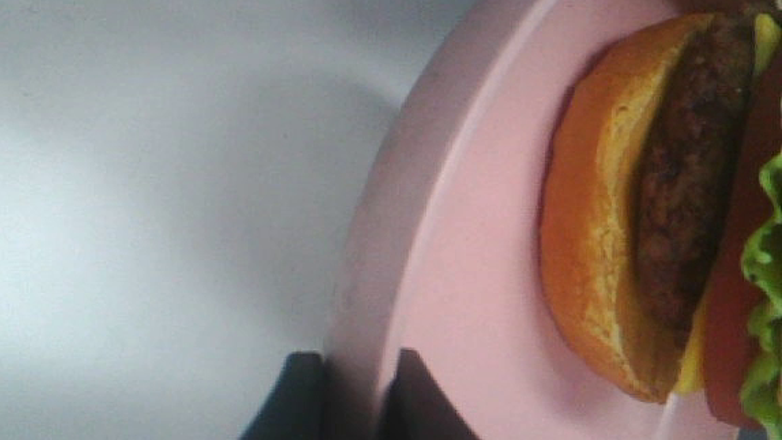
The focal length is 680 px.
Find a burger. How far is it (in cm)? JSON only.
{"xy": [662, 214], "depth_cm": 15.1}
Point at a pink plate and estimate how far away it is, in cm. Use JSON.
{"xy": [438, 279], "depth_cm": 14.5}
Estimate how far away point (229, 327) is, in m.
0.259
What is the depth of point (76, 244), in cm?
21.8
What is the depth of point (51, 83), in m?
0.207
